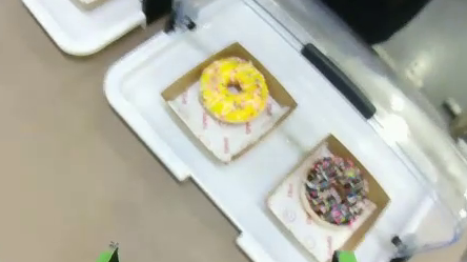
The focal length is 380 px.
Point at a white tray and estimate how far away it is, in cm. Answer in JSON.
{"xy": [239, 186], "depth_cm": 49.7}
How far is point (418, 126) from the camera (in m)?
0.37
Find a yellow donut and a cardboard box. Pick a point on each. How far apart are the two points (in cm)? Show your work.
Yellow donut: pixel (234, 89), depth: about 52.9 cm
Cardboard box: pixel (250, 134), depth: about 52.4 cm
Offset across the image: about 6.7 cm
Depth offset = 52.9 - 52.4 = 0.5 cm
Total distance = sqrt(offset across the image^2 + depth offset^2) = sqrt(6.7^2 + 0.5^2) = 6.7 cm
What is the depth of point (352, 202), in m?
0.48
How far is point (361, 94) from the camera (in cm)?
33.8
